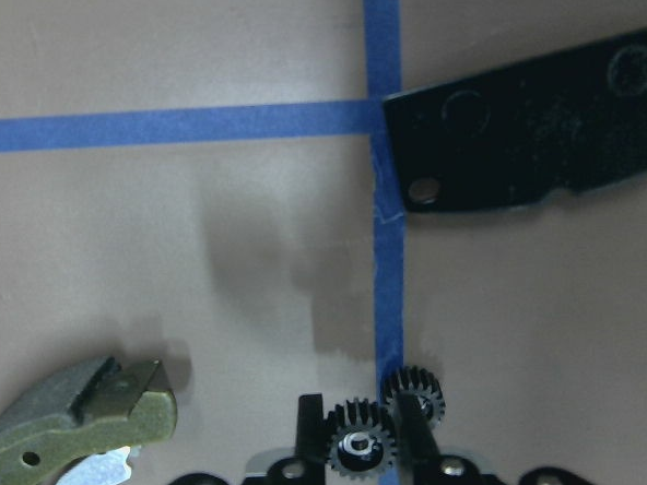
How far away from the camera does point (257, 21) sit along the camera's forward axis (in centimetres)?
14.3

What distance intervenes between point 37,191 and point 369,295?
11.2 centimetres

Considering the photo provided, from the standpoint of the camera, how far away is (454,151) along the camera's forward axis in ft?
0.474

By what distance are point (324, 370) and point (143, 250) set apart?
0.245ft

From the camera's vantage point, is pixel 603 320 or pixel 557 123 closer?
pixel 557 123

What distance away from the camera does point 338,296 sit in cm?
17.0

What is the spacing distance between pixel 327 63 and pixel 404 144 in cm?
3.2

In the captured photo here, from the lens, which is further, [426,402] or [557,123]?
[426,402]

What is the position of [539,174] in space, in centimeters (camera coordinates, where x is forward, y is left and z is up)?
(14.6, -6.2, 2.0)

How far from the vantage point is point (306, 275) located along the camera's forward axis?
16.8cm

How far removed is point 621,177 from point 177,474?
18.7 centimetres

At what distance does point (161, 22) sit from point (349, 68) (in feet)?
0.179

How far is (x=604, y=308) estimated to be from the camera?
17.1 centimetres

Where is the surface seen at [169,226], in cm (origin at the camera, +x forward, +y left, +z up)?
(16.3, 4.9, 0.5)

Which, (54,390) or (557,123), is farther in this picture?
(54,390)

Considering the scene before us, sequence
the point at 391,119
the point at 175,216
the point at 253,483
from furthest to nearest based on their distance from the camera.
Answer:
the point at 175,216
the point at 391,119
the point at 253,483

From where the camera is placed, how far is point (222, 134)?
6.02 inches

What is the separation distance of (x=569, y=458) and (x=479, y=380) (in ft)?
0.167

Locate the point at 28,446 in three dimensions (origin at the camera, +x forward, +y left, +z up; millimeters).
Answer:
(172, 101, -70)

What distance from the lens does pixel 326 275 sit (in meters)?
0.168

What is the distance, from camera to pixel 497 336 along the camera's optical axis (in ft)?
0.574

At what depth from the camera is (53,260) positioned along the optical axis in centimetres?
16.7

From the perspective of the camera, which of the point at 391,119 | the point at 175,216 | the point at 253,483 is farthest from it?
the point at 175,216
